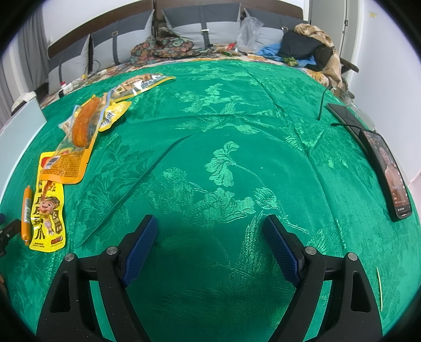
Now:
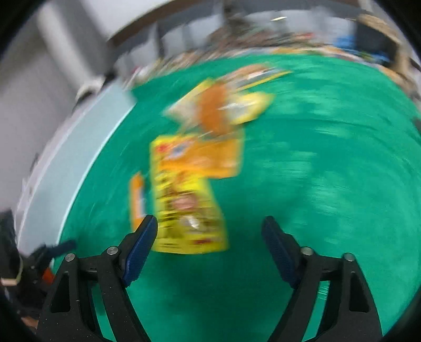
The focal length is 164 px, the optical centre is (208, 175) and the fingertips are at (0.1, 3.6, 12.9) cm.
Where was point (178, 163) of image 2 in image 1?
[48, 174]
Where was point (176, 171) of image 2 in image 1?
[45, 181]
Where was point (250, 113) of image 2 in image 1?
[108, 122]
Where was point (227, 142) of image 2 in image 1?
[83, 152]
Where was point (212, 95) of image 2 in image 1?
[86, 109]
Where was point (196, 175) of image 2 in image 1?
[57, 184]
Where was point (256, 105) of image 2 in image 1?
[116, 113]
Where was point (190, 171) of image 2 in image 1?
[54, 181]
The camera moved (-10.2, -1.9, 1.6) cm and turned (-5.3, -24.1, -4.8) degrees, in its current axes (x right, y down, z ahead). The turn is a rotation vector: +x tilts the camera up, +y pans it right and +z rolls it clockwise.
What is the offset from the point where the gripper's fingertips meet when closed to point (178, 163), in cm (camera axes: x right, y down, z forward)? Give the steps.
Same point in image 1: (48, 174)
Lens distortion: too large to triangulate
Depth ≈ 19.7 cm
Right of the camera = (x - centre x) × depth / focal length = (178 - 208) × 19.7 / 164 = -3.6 cm
Down from the camera = (y - centre y) × depth / focal length = (163 - 175) × 19.7 / 164 = -1.4 cm
From the fingertips = (right, down, depth) - fingertips = (-3.6, -1.4, 19.7) - (0.1, 3.6, 12.9) = (-3.7, -5.0, 6.8) cm
Would the fingertips close on that exact spot? no
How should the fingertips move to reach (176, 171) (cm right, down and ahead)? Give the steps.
Same point in image 1: (45, 181)
Lens distortion: too large to triangulate
Depth ≈ 19.6 cm
Right of the camera = (x - centre x) × depth / focal length = (176 - 208) × 19.6 / 164 = -3.8 cm
Down from the camera = (y - centre y) × depth / focal length = (171 - 175) × 19.6 / 164 = -0.5 cm
From the fingertips = (right, down, depth) - fingertips = (-3.8, -0.5, 19.6) - (0.1, 3.6, 12.9) = (-3.9, -4.1, 6.7) cm
Would the fingertips close on that exact spot? no
